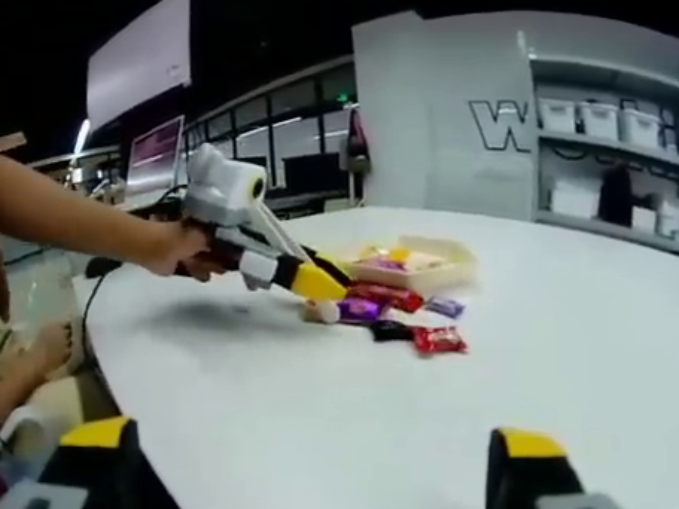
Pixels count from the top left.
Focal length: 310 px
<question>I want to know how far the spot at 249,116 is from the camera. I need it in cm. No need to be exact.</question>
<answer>The spot at 249,116 sits about 408 centimeters away.</answer>
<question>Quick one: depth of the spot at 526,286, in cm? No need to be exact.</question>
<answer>Depth: 38 centimeters.</answer>
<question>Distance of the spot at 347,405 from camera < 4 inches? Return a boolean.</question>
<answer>False</answer>
